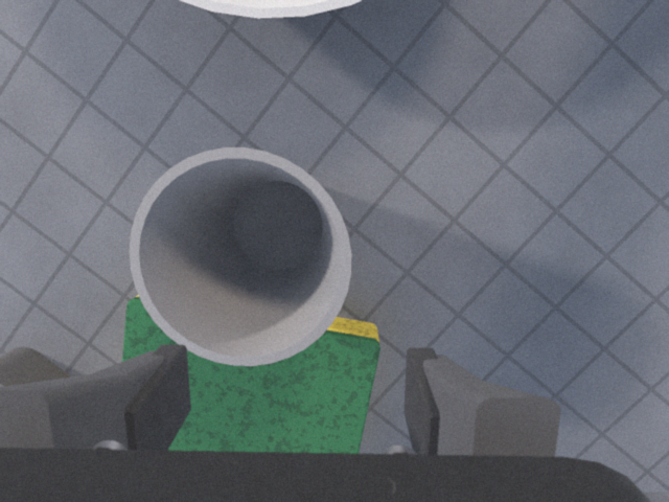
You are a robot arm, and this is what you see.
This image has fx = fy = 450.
Input: I want to know how far the cup at (240,256) is from the camera. Answer in cm. Round it.
Output: 20cm
Input: What distance is there between the sponge at (275,394) and the cup at (240,256), in cm? Round it.
Output: 6cm
Input: Camera distance of the sponge at (275,394), in cm? Round it.
Output: 20cm
Input: Estimate the distance that separates the point at (660,344) and the point at (99,76). Answer in cm. Round it.
Output: 29cm
Input: Range to the point at (92,292), in cm? Round it.
Output: 22cm
Input: Can you measure the point at (459,160) to the point at (294,418), in cm? Round it.
Output: 14cm
